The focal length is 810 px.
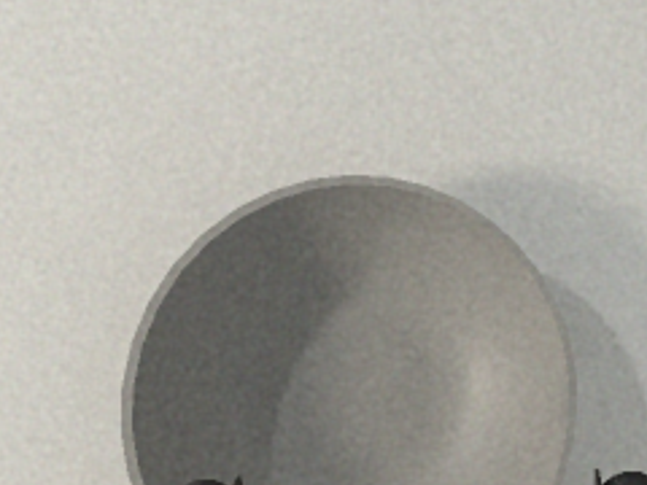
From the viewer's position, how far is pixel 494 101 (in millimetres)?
314

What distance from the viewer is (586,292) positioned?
30.9 centimetres

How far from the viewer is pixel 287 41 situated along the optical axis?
1.004 ft

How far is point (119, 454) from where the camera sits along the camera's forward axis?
280 mm

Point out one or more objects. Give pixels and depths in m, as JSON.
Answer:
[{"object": "bowl", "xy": [354, 400], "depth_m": 0.288}]

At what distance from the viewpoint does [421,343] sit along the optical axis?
0.29 m

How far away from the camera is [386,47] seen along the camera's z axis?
1.020 ft

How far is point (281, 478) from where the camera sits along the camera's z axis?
281 millimetres
